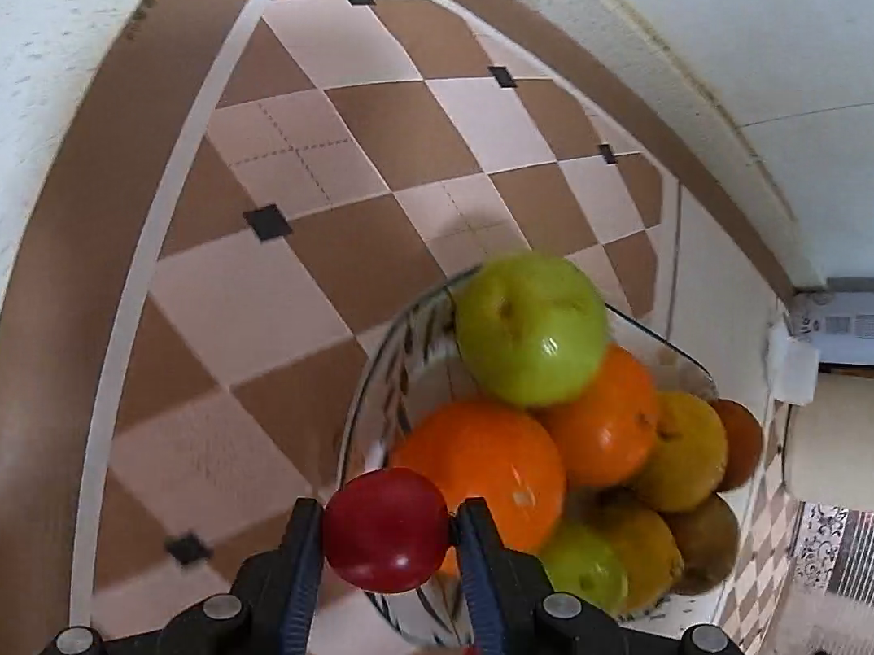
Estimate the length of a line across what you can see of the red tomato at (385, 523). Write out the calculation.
Physical size ~ 2.9 cm
Endpoints: (385, 469), (385, 592)
Apparent size = 592 - 469 = 123 px
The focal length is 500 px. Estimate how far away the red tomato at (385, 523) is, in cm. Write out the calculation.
Distance = focal length * physical size / apparent size = 500 * 2.9 / 123 = 11.8 cm
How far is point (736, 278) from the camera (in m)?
0.335
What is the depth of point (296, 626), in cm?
8.3
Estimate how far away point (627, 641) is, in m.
0.070
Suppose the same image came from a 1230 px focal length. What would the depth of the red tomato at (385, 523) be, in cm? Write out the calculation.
Distance = focal length * physical size / apparent size = 1230 * 2.9 / 123 = 29.0 cm
